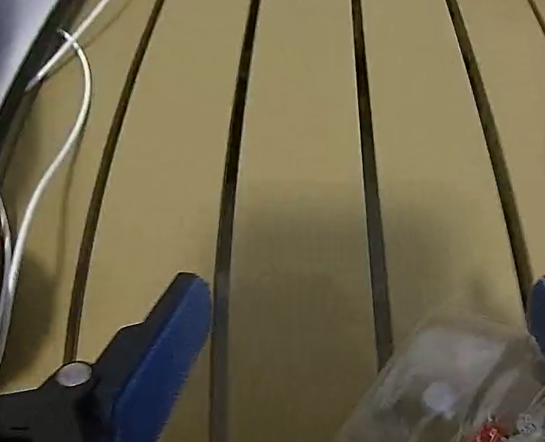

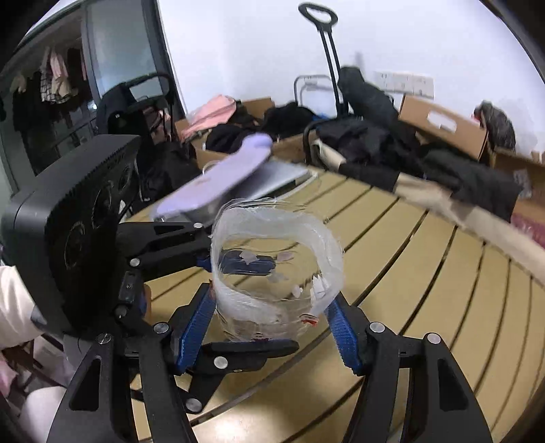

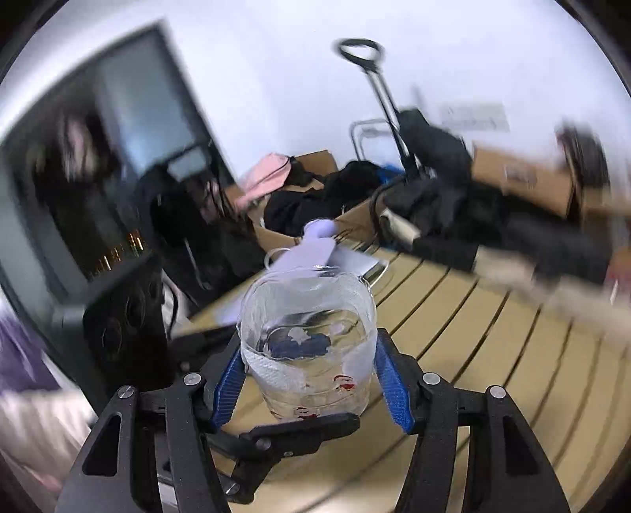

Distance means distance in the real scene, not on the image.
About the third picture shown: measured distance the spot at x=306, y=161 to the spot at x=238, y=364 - 59 inches.
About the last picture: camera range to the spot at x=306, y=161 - 56 inches.
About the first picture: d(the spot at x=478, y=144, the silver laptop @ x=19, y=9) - 10 inches.
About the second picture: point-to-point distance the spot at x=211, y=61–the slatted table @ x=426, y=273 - 73 inches.
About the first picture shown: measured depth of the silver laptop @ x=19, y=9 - 9 inches.
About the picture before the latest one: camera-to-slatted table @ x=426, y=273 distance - 8 inches.
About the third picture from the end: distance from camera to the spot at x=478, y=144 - 8 inches.
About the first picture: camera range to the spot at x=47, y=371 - 6 inches.
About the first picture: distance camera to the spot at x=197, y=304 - 4 inches.
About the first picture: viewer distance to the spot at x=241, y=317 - 7 inches.
